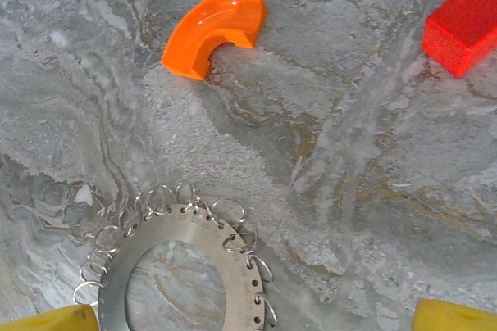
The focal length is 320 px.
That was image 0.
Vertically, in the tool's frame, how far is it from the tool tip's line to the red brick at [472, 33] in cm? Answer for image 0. Should be 7.8 cm up.
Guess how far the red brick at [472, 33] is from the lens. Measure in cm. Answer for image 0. About 15.8 cm.
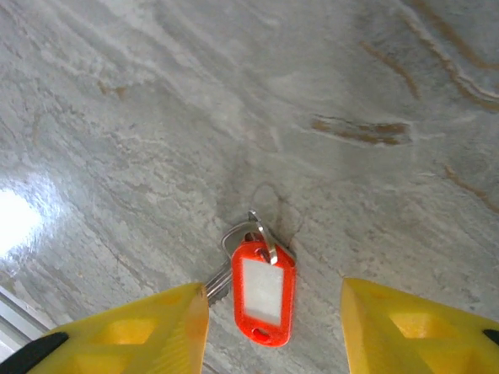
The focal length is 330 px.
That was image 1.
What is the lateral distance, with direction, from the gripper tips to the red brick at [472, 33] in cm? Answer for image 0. Something like 10.9 cm to the right.
